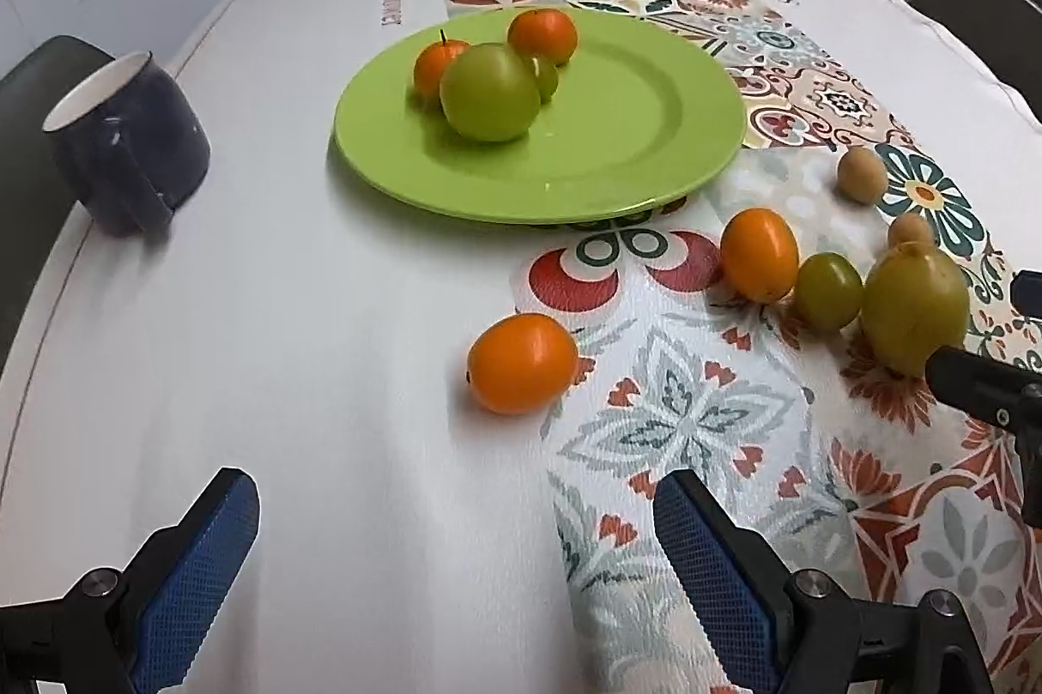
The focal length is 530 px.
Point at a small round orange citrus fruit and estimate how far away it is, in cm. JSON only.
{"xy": [521, 364], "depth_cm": 15.7}
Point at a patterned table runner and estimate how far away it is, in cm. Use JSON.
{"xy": [864, 480], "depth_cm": 13.7}
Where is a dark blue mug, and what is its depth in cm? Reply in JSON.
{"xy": [125, 135], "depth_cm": 22.4}
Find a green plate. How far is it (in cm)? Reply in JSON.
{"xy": [645, 117], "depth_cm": 25.0}
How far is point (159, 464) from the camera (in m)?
0.183
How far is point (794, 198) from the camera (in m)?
0.212
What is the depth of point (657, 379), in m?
0.174
